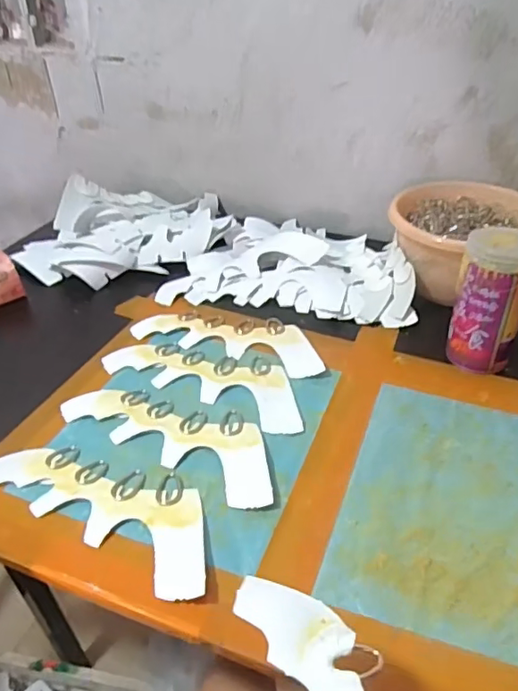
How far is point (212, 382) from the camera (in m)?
0.566
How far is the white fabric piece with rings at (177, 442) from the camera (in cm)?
50.2
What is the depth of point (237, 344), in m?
0.615
